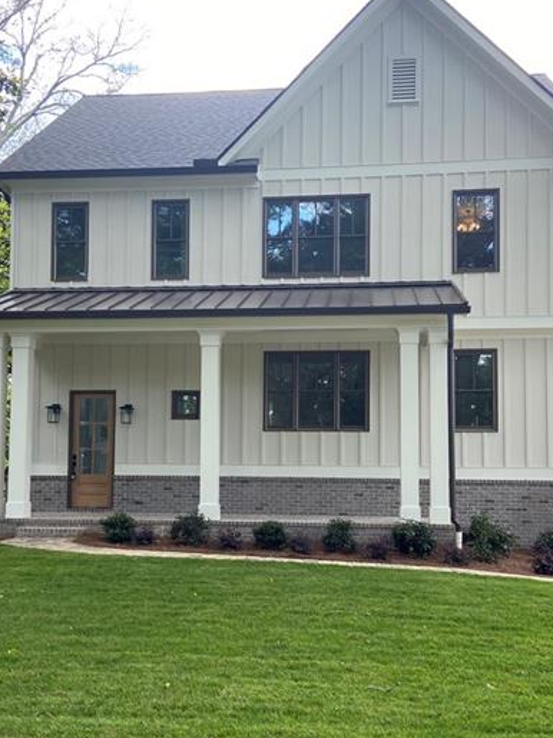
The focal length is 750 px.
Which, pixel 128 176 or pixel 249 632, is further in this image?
pixel 128 176

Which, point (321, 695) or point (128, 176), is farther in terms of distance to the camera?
point (128, 176)

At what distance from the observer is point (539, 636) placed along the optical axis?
6.96m

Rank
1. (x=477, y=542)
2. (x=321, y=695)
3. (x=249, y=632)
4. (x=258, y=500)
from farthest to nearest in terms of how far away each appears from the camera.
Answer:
(x=258, y=500) → (x=477, y=542) → (x=249, y=632) → (x=321, y=695)

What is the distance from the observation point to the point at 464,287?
1345 centimetres

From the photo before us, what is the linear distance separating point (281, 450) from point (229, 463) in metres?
0.97

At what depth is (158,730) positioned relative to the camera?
447 centimetres

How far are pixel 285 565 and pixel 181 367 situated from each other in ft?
17.5

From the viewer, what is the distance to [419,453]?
12018 mm

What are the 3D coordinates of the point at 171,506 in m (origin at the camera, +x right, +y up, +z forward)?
(-1.94, -2.53, 13.53)

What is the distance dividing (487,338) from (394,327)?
2.33 m

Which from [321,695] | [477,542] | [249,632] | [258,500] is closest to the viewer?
[321,695]

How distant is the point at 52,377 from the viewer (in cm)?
1400

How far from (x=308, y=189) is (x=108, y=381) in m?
5.17

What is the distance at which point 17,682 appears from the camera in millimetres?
5384

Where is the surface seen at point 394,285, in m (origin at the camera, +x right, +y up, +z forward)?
(2.09, 1.46, 13.47)

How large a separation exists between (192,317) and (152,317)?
679 millimetres

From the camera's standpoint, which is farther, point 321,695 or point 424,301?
point 424,301

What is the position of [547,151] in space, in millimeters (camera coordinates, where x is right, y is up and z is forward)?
(4745, 3790, 13532)

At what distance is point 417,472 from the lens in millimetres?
11606

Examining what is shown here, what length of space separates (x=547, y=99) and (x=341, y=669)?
1099 cm

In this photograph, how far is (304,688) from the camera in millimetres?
5303

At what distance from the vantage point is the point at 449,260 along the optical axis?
535 inches
